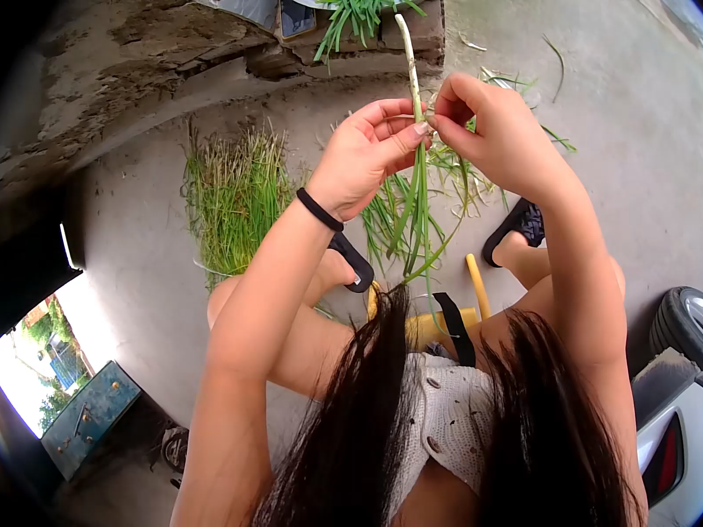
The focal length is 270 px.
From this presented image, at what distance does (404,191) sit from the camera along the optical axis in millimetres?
667

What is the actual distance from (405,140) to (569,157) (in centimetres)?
62.8

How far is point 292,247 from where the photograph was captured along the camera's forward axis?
0.225 m

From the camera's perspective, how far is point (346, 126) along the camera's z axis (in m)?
0.212

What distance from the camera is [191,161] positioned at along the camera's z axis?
81.4cm

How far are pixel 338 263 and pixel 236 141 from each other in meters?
0.507

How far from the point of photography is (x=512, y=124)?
0.445 ft

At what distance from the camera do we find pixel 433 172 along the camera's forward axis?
2.062ft

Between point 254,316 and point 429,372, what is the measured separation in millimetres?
199

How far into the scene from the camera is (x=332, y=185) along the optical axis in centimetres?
20.9

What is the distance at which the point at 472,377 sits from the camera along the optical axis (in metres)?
0.299

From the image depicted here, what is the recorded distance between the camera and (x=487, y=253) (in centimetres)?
63.5

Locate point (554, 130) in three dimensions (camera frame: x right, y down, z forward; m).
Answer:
(0.512, -0.346, 0.480)

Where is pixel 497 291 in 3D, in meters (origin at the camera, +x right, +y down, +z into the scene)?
(0.453, 0.088, 0.748)

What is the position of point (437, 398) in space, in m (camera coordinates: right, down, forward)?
(0.086, 0.138, 0.240)
